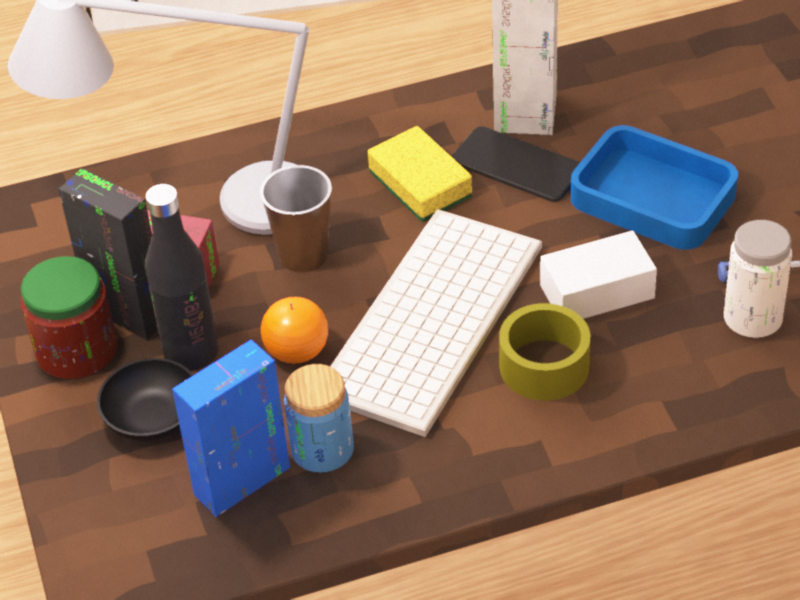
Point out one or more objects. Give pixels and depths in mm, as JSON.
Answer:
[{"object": "phone", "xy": [516, 163], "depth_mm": 2226}, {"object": "jar", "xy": [318, 418], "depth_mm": 1870}]

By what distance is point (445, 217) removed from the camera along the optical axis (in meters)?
2.16

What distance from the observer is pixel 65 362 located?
2011mm

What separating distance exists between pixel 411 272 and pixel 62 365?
1.288 ft

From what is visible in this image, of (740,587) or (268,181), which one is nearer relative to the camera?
(268,181)

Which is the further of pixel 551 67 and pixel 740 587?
pixel 740 587

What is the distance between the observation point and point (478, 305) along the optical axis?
6.768ft

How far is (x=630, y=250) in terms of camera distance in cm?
206.4

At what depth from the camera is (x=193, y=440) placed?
183.1cm

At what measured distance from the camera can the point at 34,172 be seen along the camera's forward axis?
137.03 inches

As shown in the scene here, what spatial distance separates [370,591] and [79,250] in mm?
961

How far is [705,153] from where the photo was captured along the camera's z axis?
2.19 m

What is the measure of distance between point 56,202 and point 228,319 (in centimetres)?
29.2

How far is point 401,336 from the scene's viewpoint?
2035 millimetres

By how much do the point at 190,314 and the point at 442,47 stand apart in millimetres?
1794

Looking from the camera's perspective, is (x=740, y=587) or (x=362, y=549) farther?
(x=740, y=587)

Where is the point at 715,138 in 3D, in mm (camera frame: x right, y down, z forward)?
(374, -191, 2252)

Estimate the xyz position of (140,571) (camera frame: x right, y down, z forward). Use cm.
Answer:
(-25.4, 26.5, 185.9)
